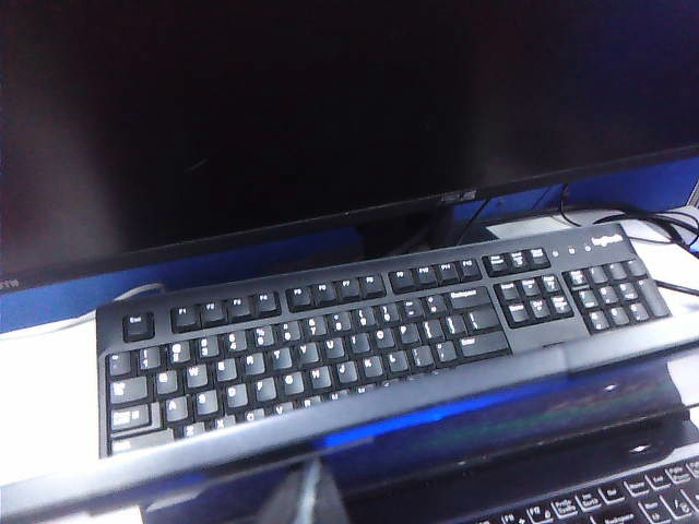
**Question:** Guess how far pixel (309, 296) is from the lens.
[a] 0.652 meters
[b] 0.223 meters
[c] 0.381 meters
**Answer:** [c]

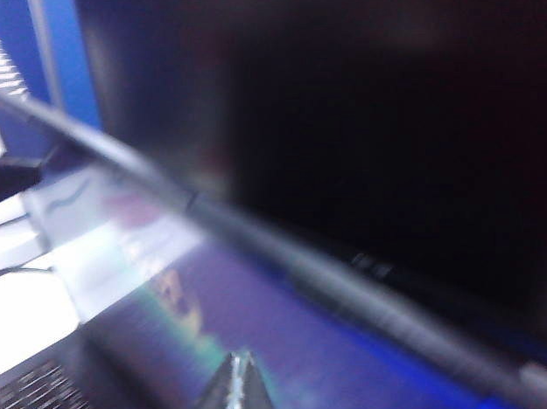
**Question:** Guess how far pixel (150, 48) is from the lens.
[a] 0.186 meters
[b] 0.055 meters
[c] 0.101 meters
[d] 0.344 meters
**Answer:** [d]

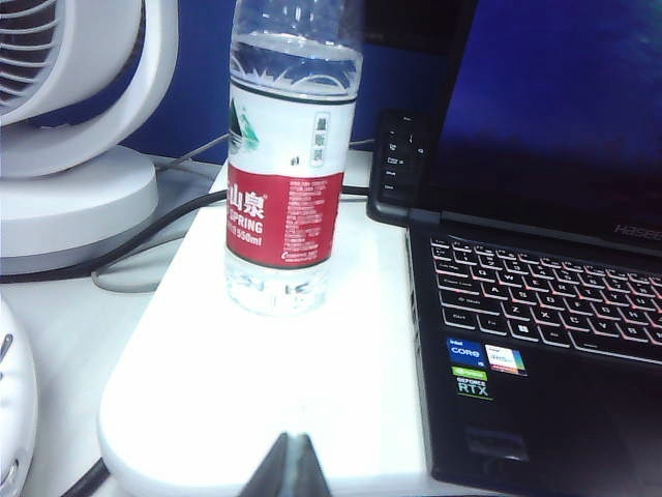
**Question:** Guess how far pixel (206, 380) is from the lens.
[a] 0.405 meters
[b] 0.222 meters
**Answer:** [b]

